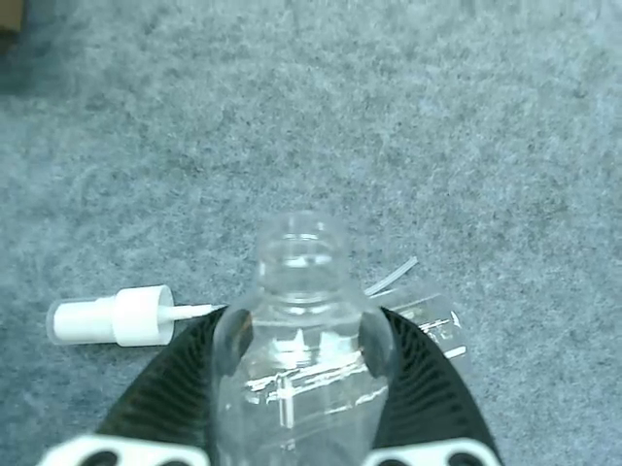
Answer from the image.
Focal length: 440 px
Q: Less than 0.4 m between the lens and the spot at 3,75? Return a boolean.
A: true
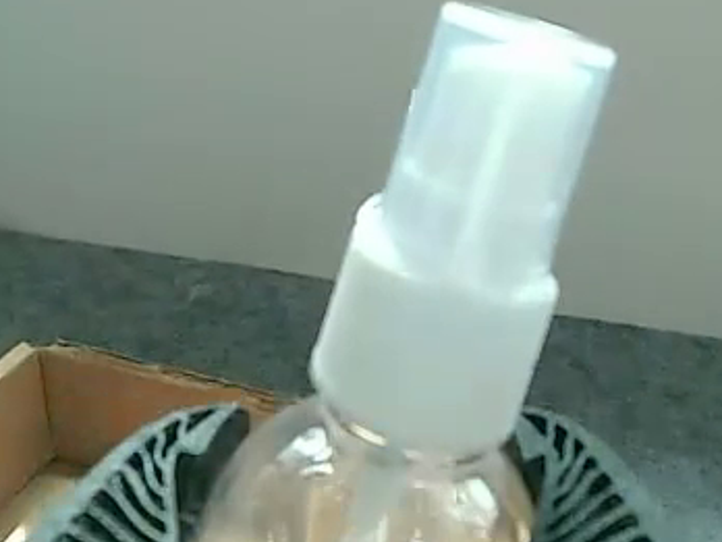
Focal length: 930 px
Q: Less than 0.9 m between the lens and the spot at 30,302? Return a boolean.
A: true
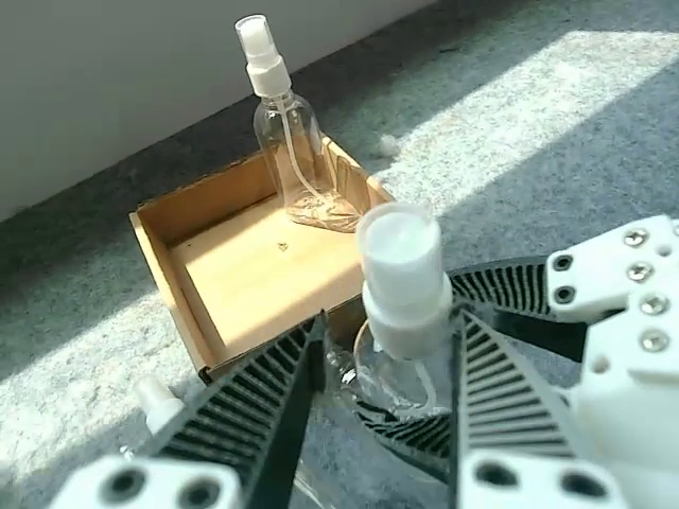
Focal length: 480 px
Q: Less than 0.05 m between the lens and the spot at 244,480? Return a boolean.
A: false
